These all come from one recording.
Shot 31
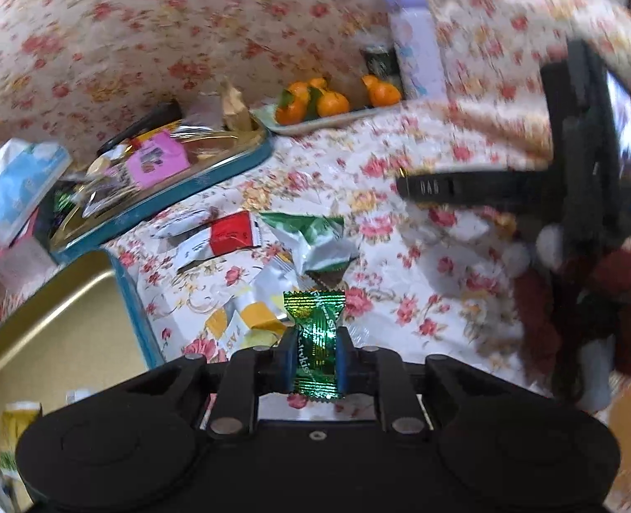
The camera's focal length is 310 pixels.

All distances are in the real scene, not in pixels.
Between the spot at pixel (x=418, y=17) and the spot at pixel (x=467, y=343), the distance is 0.406 m.
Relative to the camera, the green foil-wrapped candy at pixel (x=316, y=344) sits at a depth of 0.139 m.
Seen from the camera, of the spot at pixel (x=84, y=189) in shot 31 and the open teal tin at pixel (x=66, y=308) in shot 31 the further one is the spot at pixel (x=84, y=189) in shot 31.
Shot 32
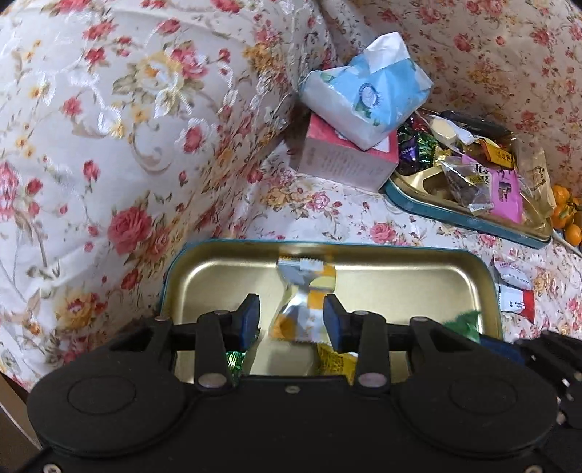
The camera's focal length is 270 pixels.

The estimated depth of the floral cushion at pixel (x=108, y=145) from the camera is 0.105 m.
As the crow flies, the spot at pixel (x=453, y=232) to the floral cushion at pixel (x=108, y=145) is 0.334 m.
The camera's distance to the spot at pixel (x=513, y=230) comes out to 0.272 m.
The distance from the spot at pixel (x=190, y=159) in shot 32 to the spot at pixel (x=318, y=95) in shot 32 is 0.148 m.
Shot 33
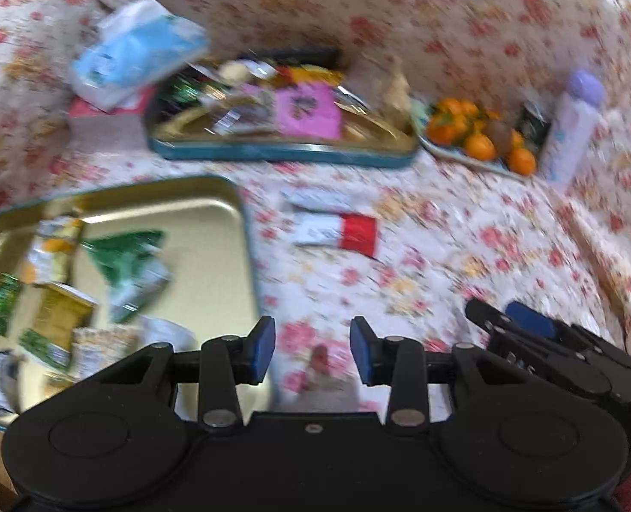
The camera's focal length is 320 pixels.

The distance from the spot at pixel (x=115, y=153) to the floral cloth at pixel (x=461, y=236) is 0.396 m.
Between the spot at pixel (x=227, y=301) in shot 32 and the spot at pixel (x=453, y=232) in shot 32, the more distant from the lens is the spot at pixel (x=453, y=232) in shot 32.
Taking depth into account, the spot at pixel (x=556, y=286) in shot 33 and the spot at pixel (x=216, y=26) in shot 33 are 0.554 m apart.
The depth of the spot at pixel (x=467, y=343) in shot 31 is 0.165 m.
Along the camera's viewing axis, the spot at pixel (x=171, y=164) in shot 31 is 0.303 m out.
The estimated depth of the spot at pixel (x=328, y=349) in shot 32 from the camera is 0.202 m.
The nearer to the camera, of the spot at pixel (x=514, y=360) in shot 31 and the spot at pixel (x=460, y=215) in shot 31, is the spot at pixel (x=514, y=360) in shot 31.
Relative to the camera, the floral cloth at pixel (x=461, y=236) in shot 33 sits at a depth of 0.306 m.
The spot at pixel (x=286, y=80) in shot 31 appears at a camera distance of 0.434 m.
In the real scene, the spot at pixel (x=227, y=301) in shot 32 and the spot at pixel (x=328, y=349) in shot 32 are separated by 0.095 m, point to point.
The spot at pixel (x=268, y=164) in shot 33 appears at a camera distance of 0.320 m.
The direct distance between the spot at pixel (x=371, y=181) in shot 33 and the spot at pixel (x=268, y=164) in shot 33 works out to 0.110 m.
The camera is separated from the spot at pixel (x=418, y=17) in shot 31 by 0.307 m.
